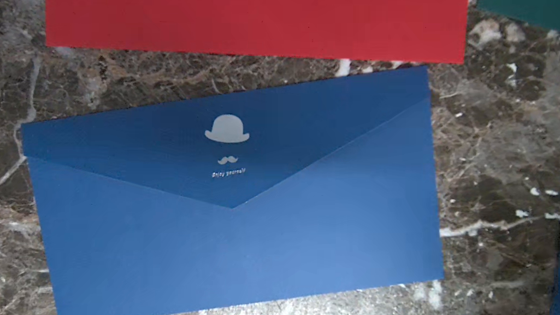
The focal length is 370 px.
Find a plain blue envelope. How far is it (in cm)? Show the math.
Location: (266, 194)
Endpoints: (41, 224), (434, 172)
Size in pixels = sqrt((434 - 41)**2 + (224 - 172)**2) = 396 px
Real size ~ 21.9 cm
Distance = focal length * real size / size in pixels = 370 * 21.9 / 396 = 20.5 cm
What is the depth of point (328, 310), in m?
0.211
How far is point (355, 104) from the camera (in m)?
0.196
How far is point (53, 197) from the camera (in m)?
0.204
